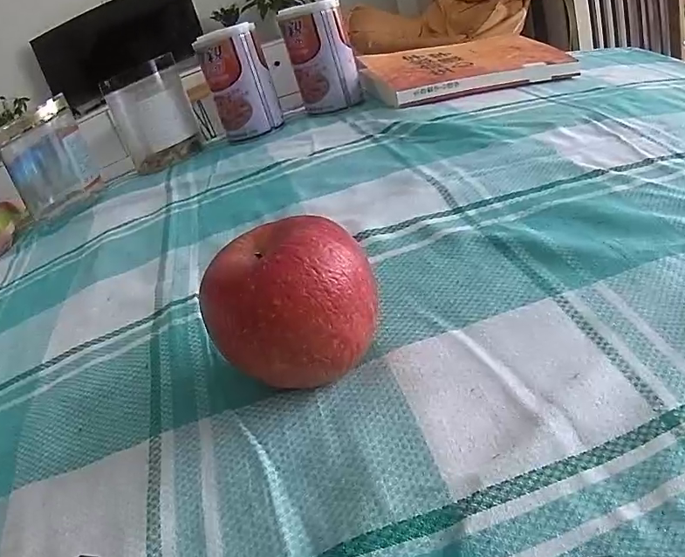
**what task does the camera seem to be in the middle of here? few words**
Probably approaching an apple to grasp it

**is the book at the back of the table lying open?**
No, the book is closed.

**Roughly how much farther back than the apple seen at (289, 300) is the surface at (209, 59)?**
31.9 centimetres

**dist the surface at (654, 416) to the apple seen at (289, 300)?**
12.8 centimetres

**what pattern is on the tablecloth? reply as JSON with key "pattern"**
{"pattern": "plaid"}

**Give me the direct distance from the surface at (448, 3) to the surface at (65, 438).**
238.2 centimetres

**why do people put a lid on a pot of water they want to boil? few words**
To trap heat so it boils faster

